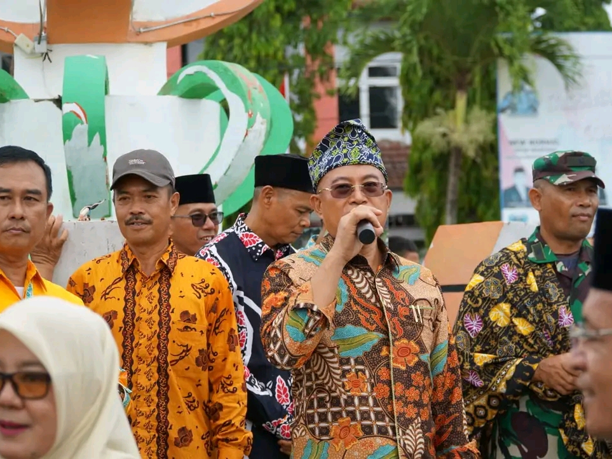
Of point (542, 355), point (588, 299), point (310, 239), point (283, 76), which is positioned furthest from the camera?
point (283, 76)

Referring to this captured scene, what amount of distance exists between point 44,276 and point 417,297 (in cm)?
189

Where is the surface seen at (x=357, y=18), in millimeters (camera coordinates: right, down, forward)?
(1000, -4091, 22162)

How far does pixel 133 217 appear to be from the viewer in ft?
15.6

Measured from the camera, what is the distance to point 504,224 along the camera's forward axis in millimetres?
6780

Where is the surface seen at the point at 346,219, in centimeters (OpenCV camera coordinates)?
(14, -3, 385)

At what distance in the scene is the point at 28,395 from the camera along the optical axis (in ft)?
9.03

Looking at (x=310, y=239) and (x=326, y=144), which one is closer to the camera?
(x=326, y=144)

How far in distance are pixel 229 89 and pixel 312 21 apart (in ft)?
39.9

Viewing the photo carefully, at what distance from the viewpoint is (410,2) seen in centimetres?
2209

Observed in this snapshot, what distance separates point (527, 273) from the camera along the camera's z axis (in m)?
5.07

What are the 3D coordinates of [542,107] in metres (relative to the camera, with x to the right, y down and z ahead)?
(5.14, -2.64, 24.76)

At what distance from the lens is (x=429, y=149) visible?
2254 cm

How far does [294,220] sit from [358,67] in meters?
16.1

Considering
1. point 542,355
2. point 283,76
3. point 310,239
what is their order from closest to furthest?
point 542,355 < point 310,239 < point 283,76

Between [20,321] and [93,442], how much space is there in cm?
35

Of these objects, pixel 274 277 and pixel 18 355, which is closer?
pixel 18 355

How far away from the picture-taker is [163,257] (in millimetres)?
4687

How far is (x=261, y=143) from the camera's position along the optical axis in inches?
310

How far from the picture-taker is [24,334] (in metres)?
2.72

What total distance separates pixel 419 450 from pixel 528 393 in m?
1.26

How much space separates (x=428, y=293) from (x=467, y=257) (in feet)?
8.64

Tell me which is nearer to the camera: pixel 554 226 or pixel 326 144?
pixel 326 144
